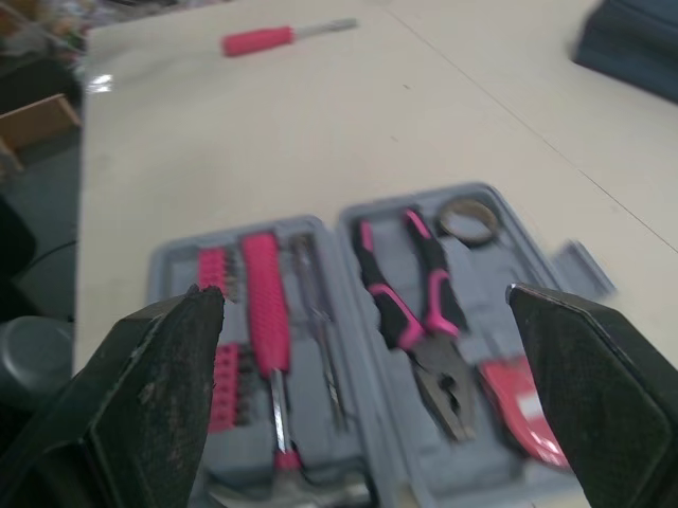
Okay, how far behind the spot at pixel (463, 245) does the spot at pixel (488, 178) sit in millimeters? Just the number.

48

Checking: how far is the spot at pixel (563, 260) from my camera right now in millimeters? Just the number.

264

What's the z-distance of the spot at pixel (501, 409) from the camera in millimeters? Just the number.

206

Please verify whether the lens is less than 100 millimetres from the spot at pixel (301, 385).

no

What's the camera depth reading for the spot at pixel (432, 397) in millimeters? Just the number.

212

Given 95 millimetres, is the spot at pixel (398, 361) nearer the camera than that?

no

Now find how far the spot at pixel (501, 409) is from the spot at pixel (432, 397). (Unit: millimeters) Just the number.

34

